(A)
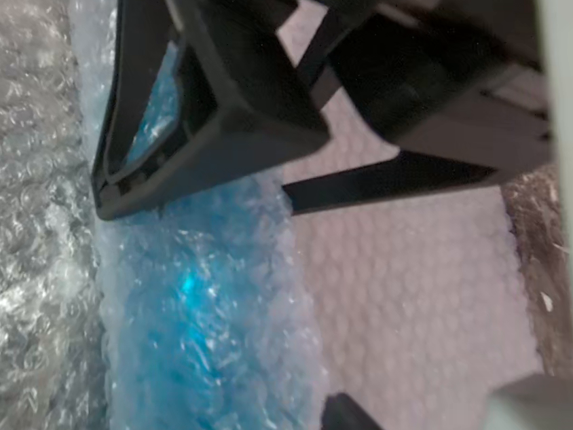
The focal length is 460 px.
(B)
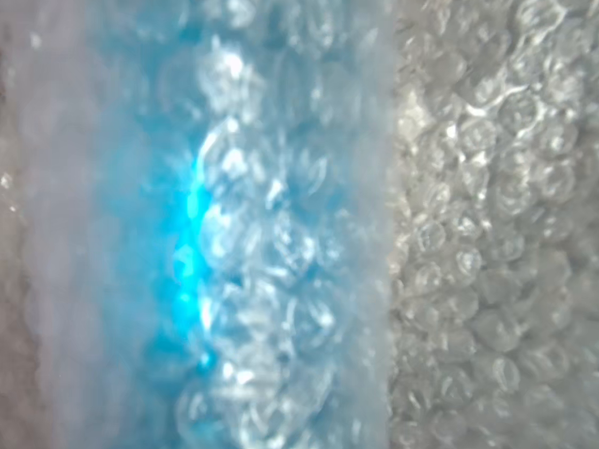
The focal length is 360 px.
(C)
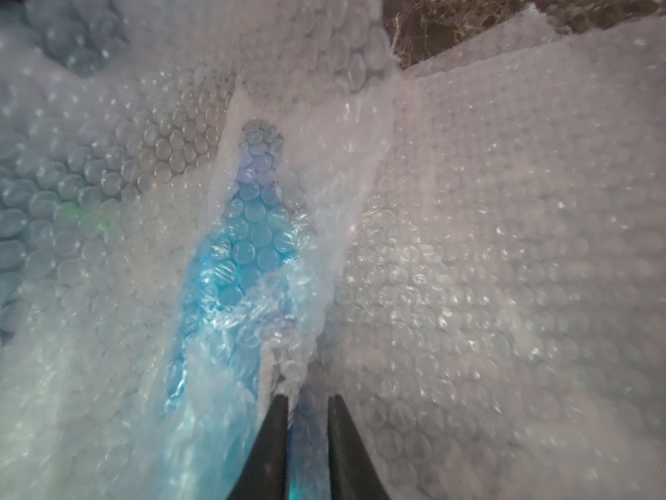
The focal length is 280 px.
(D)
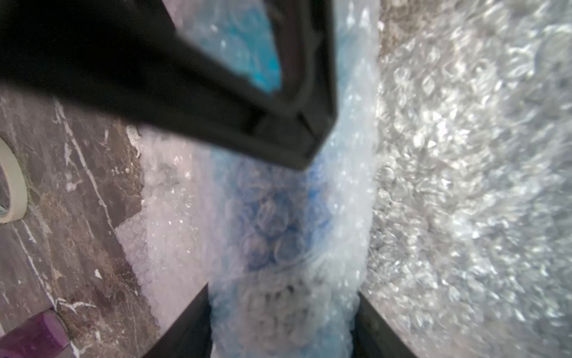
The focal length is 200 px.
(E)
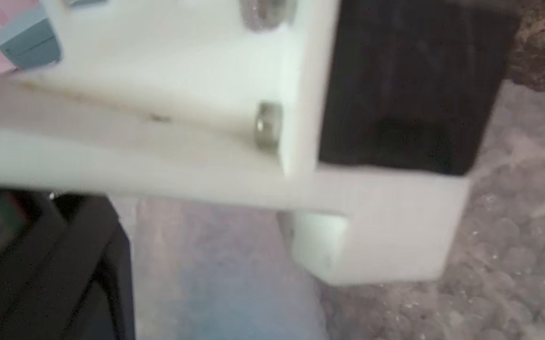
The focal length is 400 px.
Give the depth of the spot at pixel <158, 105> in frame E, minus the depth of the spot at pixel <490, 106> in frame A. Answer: -1.0 in
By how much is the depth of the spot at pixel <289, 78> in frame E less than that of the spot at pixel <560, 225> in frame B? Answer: 3.1 in
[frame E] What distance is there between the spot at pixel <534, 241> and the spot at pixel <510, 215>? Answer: 0.5 in
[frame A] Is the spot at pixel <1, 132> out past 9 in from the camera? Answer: no
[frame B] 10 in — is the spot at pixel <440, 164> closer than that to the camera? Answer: yes
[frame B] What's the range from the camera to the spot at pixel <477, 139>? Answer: 5.1 in
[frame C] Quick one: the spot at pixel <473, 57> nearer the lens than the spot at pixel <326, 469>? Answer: no
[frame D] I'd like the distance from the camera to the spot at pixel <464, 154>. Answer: 3.5 in
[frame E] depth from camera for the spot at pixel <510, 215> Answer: 5.4 in
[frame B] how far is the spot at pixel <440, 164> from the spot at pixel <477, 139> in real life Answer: 0.5 in
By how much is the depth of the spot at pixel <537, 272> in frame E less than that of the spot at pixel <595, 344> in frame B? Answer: 0.8 in
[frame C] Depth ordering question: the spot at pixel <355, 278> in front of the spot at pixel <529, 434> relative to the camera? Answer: no
